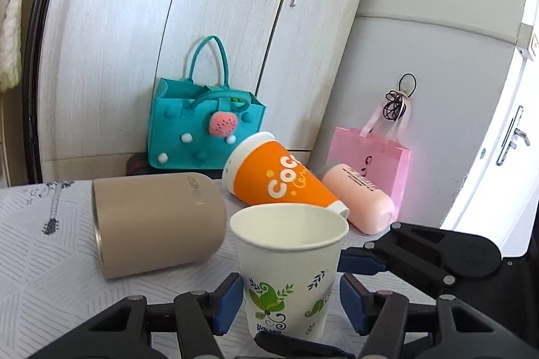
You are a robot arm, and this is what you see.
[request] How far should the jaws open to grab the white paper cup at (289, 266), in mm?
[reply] ~49 mm
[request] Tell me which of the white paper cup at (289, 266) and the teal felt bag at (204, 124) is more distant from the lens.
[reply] the teal felt bag
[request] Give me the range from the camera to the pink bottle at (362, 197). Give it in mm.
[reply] ~363 mm
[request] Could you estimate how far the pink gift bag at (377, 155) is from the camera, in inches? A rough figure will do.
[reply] ~35 in
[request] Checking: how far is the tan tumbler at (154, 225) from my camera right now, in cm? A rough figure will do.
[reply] ~18 cm
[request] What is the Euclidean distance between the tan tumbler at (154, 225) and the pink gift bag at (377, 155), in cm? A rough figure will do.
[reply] ~83 cm
